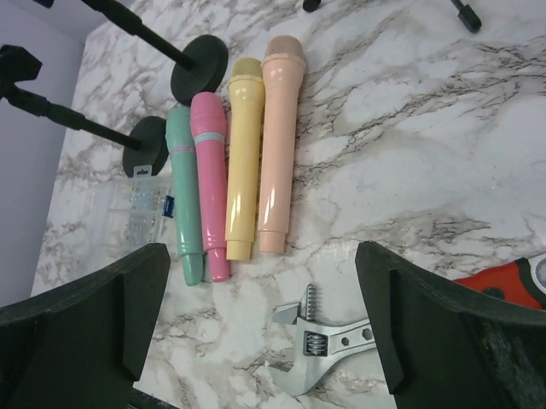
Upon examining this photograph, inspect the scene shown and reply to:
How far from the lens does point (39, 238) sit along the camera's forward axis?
73.5 cm

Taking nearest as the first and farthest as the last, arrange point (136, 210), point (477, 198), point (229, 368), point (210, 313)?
1. point (477, 198)
2. point (229, 368)
3. point (210, 313)
4. point (136, 210)

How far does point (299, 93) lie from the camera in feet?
1.25

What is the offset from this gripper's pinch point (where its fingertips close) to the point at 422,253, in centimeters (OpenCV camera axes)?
(12.6, 1.9, 12.2)

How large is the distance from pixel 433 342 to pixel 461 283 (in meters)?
0.19

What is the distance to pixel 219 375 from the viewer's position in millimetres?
363

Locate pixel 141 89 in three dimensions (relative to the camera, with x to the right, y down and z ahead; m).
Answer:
(-0.241, -0.211, 0.599)

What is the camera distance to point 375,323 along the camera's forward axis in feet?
0.40

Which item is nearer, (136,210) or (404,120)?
(404,120)

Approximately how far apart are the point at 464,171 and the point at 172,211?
326 mm

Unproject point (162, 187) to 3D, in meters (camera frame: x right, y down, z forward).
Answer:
(-0.163, -0.028, 0.482)

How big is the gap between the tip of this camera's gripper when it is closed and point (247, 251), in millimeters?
212

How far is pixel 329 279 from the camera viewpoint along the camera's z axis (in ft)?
1.03

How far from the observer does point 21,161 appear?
72.3 centimetres

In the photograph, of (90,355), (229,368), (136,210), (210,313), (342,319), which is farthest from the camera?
(136,210)

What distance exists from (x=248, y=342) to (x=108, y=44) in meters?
0.71

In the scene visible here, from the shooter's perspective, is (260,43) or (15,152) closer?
(260,43)

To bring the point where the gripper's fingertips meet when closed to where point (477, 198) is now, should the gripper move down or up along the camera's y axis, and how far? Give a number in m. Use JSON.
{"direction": "up", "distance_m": 0.025}

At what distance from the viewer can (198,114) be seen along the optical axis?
1.354 feet

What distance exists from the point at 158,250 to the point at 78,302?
0.182ft

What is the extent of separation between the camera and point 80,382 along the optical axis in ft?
0.27

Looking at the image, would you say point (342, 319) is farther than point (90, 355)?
Yes

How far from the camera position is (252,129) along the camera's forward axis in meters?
0.38

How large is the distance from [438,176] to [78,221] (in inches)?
24.51

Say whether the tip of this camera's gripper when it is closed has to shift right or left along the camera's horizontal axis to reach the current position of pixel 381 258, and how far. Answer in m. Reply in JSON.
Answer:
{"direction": "right", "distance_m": 0.043}

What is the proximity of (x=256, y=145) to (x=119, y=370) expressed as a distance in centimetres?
30.1

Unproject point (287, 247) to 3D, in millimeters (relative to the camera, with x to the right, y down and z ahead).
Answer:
(13, 43, 347)
